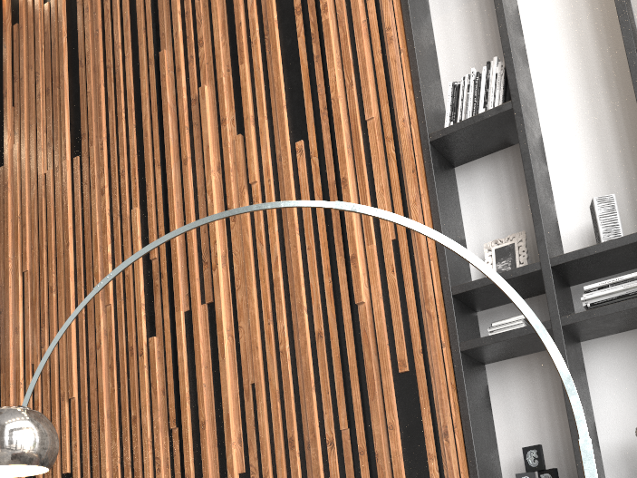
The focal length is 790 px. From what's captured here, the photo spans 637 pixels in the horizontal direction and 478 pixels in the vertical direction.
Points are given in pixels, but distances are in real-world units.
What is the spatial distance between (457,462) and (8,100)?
4.30m

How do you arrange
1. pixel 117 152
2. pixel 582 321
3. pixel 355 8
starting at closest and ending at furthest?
pixel 582 321, pixel 355 8, pixel 117 152

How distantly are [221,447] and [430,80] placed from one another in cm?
223

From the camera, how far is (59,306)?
5044mm

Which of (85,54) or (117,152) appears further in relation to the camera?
(85,54)

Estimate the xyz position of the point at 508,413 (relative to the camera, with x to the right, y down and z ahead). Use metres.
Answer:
(0.93, 0.84, 3.84)

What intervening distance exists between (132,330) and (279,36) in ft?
6.07

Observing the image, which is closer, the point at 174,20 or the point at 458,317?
the point at 458,317

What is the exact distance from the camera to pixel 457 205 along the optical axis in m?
4.30

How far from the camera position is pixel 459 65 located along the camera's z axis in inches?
182

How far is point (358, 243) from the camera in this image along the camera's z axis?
4.00m

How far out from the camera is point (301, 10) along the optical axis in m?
4.68

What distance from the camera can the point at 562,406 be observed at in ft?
12.2

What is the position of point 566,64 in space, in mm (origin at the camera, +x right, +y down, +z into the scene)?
(1232, -839, 4300)

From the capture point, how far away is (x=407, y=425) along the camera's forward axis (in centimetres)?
357

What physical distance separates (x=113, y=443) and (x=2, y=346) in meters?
1.32

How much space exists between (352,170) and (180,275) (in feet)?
3.85

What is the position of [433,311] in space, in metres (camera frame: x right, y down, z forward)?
(0.53, 0.33, 3.70)

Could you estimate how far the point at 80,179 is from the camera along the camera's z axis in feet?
17.5

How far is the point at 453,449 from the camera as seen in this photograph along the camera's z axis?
3433mm

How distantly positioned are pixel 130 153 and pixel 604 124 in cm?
275

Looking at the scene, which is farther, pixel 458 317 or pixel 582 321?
pixel 458 317

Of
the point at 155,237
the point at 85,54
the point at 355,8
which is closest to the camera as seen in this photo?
the point at 355,8
